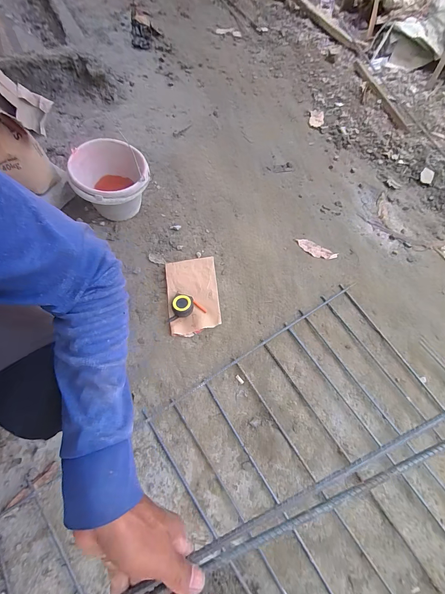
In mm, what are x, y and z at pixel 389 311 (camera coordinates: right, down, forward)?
(586, 53, 942)

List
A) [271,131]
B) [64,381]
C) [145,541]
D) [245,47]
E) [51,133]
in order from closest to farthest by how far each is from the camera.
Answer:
[145,541] → [64,381] → [51,133] → [271,131] → [245,47]

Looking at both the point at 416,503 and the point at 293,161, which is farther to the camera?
the point at 293,161

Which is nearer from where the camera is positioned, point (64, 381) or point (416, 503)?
point (64, 381)

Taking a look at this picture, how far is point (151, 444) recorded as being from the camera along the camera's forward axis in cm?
69.9

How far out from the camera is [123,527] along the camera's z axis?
0.719ft

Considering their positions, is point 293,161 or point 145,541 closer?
point 145,541

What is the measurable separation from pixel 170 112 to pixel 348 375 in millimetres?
1372

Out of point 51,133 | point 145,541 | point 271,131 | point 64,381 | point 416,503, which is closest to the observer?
point 145,541

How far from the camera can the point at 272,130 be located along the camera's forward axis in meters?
1.310

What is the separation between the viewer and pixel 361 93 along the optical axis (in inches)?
58.83

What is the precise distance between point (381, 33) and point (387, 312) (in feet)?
5.731

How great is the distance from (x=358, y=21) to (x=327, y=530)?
2.530 meters

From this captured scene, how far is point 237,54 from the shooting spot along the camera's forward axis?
5.163 feet

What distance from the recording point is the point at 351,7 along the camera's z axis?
1.718 meters

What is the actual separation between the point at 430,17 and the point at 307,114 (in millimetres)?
860

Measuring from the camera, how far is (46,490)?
61.0 cm

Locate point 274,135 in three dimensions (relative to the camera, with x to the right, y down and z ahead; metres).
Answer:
(0.247, -0.767, 1.299)

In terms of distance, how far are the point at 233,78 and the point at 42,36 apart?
1073 mm

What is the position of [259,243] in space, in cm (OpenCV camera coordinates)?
(13.7, -19.9, 100.3)

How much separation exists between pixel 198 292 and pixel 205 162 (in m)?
0.626

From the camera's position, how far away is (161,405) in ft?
2.419

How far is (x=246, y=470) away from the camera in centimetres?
69.4
